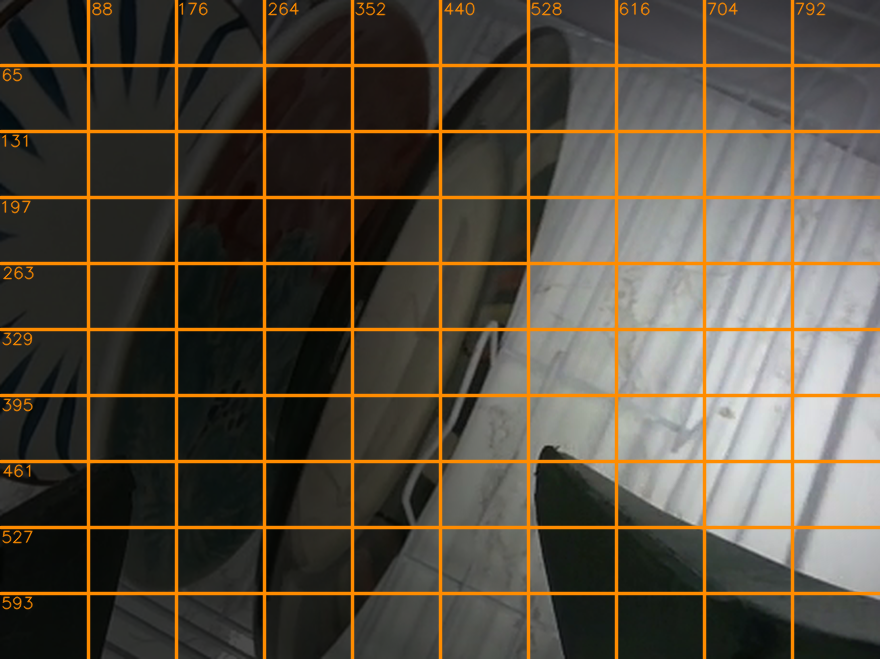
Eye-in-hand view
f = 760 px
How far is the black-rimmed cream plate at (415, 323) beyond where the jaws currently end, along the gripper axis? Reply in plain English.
11.0 cm more.
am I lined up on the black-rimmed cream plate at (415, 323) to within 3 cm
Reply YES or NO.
NO
